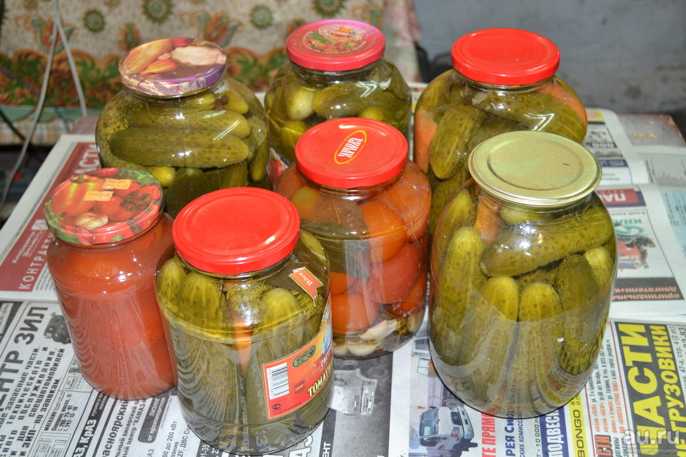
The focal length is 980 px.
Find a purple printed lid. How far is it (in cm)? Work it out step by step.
Pixel: (172, 66)
Endpoints: (119, 72), (225, 61)
Size in pixels = sqrt((225 - 119)**2 + (72 - 61)**2) = 107 px
Real size ~ 8.3 cm
Distance = focal length * real size / size in pixels = 980 * 8.3 / 107 = 76.0 cm
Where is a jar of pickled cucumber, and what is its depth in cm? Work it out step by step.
Pixel: (521, 275)
Endpoints: (505, 415), (540, 131)
Size in pixels = sqrt((540 - 505)**2 + (415 - 131)**2) = 286 px
Real size ~ 20.1 cm
Distance = focal length * real size / size in pixels = 980 * 20.1 / 286 = 68.9 cm
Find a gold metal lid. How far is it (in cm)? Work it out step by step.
Pixel: (534, 168)
Endpoints: (468, 160), (600, 175)
Size in pixels = sqrt((600 - 468)**2 + (175 - 160)**2) = 133 px
Real size ~ 9.1 cm
Distance = focal length * real size / size in pixels = 980 * 9.1 / 133 = 67.1 cm
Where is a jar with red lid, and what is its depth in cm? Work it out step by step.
Pixel: (365, 229)
Endpoints: (345, 118), (388, 352)
Size in pixels = sqrt((388 - 345)**2 + (352 - 118)**2) = 238 px
Real size ~ 18.1 cm
Distance = focal length * real size / size in pixels = 980 * 18.1 / 238 = 74.5 cm
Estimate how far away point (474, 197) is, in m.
0.70
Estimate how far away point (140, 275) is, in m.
0.71
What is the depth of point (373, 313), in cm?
77.9
